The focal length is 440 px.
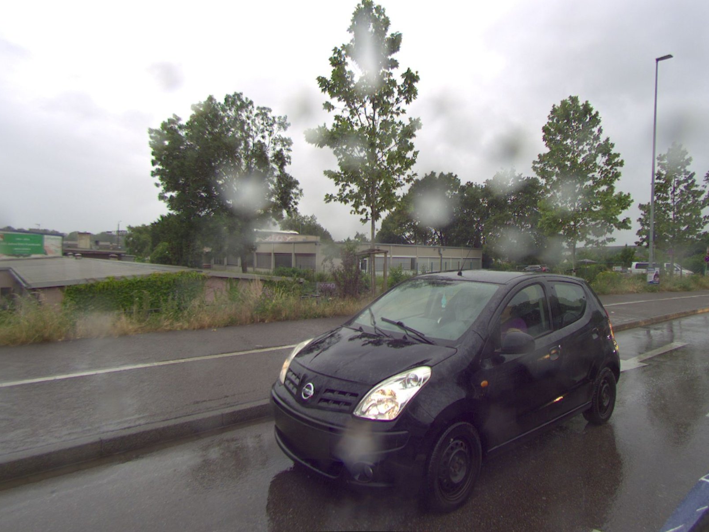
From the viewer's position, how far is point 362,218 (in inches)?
520

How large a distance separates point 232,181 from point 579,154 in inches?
1000

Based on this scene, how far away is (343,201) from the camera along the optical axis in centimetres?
1231

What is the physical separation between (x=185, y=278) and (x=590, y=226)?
17.6 metres

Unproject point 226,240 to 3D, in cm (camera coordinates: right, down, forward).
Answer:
(-930, -179, 3213)

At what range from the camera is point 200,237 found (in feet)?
123

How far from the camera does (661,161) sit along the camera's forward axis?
90.4 ft

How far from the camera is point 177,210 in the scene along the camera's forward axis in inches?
1334

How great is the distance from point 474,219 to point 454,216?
3377mm

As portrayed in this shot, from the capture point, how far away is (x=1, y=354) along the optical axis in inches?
230

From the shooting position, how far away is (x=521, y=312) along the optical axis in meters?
3.88

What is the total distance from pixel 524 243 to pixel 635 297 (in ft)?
144

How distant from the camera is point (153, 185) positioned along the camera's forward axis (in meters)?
35.2

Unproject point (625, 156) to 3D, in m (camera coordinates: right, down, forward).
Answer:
(11.92, -4.62, 19.10)

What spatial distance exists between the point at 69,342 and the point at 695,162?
32.7 meters

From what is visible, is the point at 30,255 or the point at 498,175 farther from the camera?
the point at 498,175

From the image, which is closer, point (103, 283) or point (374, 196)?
point (374, 196)

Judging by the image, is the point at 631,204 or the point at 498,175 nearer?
the point at 631,204

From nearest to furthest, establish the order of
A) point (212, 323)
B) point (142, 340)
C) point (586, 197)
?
point (142, 340) < point (212, 323) < point (586, 197)

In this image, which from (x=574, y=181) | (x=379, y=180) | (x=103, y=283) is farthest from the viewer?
(x=574, y=181)

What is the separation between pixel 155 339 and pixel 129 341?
0.38 metres

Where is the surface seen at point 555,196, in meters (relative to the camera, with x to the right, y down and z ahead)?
(9.29, -3.08, 20.18)

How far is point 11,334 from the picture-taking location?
652 cm
